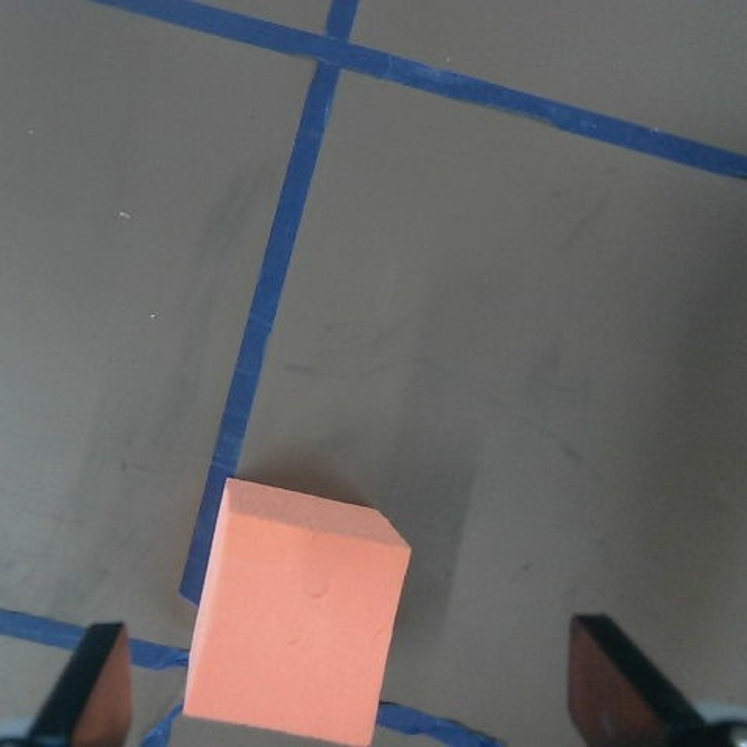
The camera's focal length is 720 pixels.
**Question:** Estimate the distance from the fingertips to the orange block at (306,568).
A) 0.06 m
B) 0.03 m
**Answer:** A

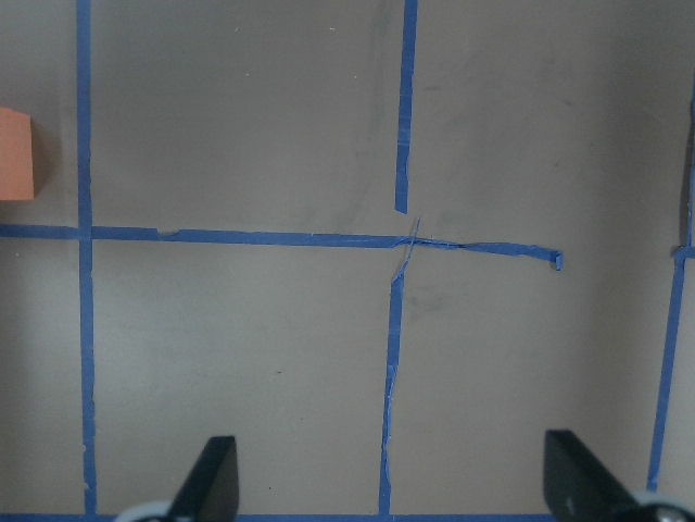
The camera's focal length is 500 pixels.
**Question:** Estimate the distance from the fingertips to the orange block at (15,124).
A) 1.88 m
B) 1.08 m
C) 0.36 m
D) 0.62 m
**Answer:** C

